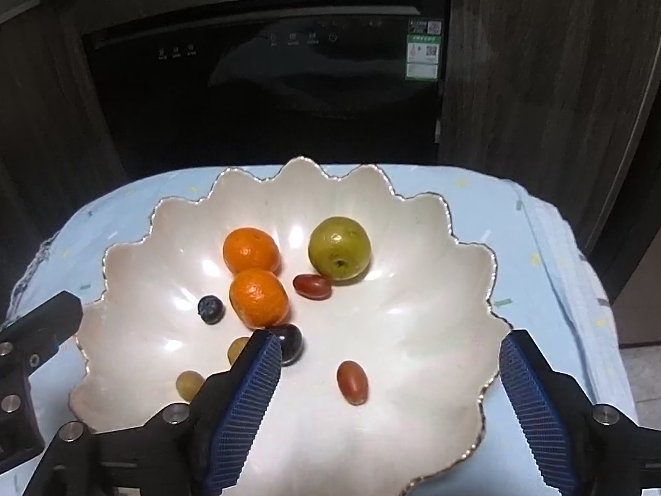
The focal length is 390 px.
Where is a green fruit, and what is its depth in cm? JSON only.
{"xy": [339, 248], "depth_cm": 28.3}
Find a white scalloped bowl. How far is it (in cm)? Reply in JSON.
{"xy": [417, 273], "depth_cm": 29.1}
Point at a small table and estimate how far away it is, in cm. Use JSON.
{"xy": [563, 273], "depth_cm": 31.5}
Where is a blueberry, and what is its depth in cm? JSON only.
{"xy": [210, 309], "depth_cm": 27.2}
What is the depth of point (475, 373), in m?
0.206
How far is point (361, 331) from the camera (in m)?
0.277
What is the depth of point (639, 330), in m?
0.702
